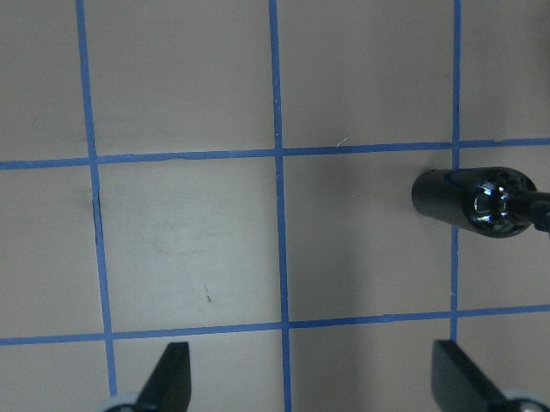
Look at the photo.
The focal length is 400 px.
Required end-effector translation to the bottle at pixel (493, 202)?
Answer:
It's 7.6 inches to the right, 1.5 inches up and 8.8 inches forward.
